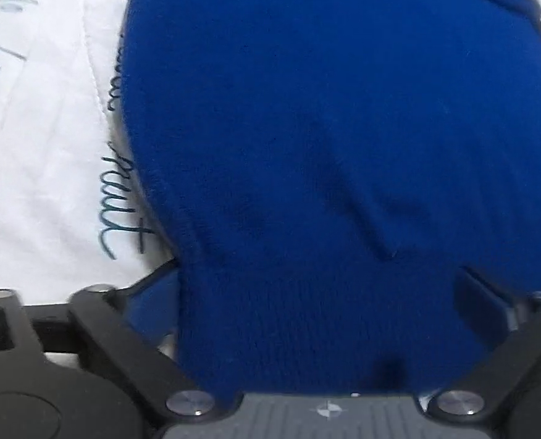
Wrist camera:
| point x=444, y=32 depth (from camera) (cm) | 31 |
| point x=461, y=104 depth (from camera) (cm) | 27 |
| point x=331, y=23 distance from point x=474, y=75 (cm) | 13 |
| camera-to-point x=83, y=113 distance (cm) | 16 |
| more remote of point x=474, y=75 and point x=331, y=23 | point x=474, y=75 |
